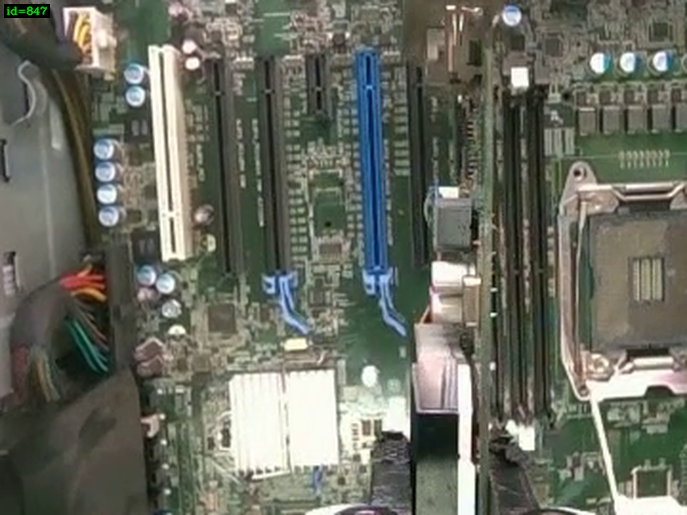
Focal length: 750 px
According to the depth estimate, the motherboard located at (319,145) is 315 mm from the camera.
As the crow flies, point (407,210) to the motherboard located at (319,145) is 46 mm.
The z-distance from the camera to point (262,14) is 310 mm.
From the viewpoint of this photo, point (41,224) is 289 mm away.
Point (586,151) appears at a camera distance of 309 mm.
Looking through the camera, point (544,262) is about 314 mm away.
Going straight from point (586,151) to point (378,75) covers 93 mm.
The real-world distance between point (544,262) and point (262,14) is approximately 157 mm.
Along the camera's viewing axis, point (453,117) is 309 mm out.
